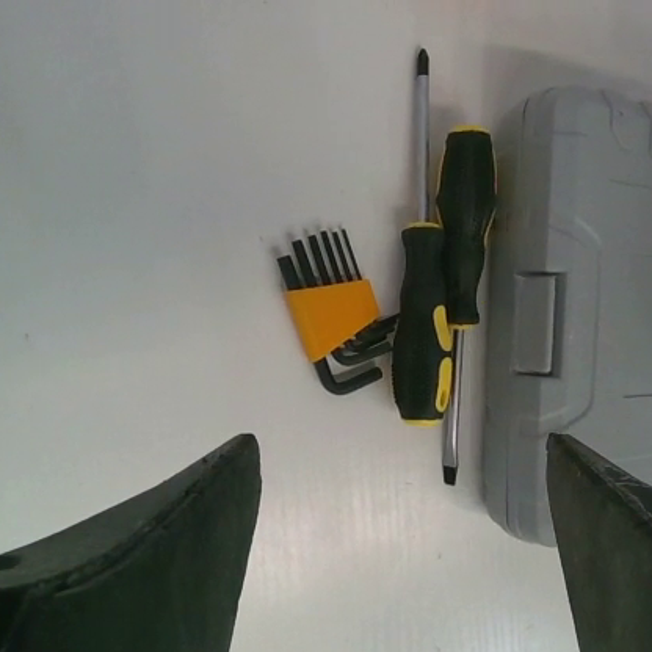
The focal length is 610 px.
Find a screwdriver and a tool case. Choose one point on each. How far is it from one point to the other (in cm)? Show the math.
Screwdriver: at (422, 348), depth: about 24.8 cm
Tool case: at (613, 181), depth: about 26.1 cm
Gap across the image: about 11.0 cm
Depth gap = 26.1 - 24.8 = 1.3 cm
Straight-line distance = sqrt(gap across the image^2 + depth gap^2) = sqrt(11.0^2 + 1.3^2) = 11.1 cm
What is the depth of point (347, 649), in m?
0.270
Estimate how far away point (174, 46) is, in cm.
20.9
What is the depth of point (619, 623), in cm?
10.0
